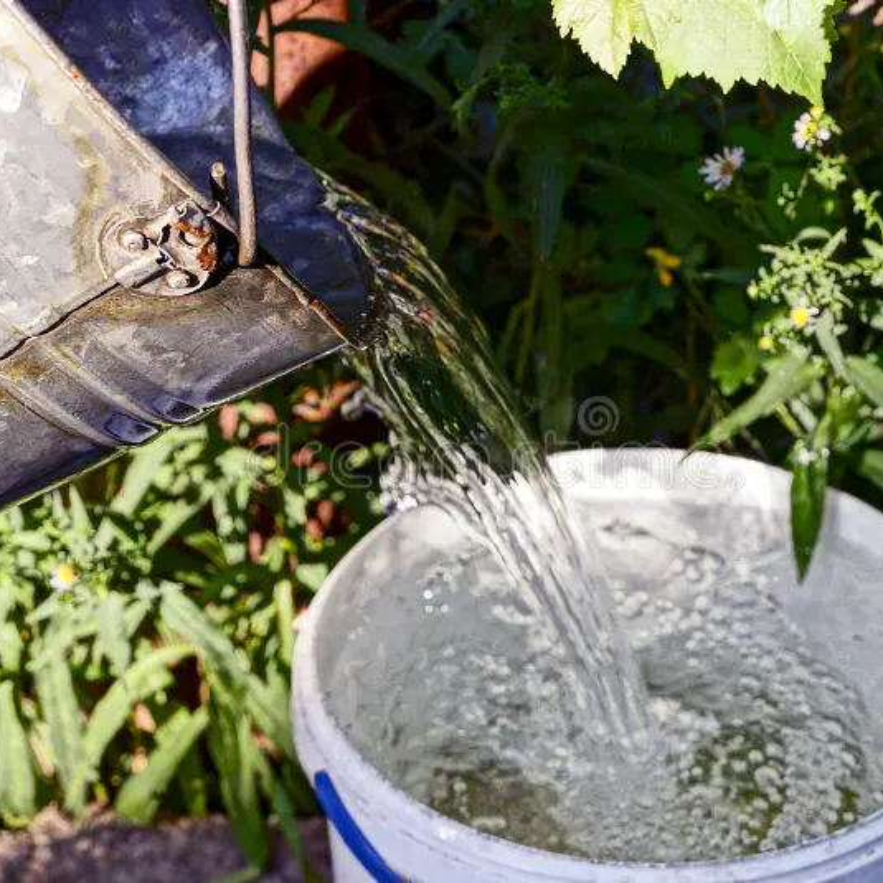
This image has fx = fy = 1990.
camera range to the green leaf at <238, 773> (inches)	35.0
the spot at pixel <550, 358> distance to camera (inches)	33.9
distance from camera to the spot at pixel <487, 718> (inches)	32.6
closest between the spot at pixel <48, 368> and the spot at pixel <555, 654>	spot at pixel <48, 368>
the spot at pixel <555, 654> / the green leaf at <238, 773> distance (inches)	6.2
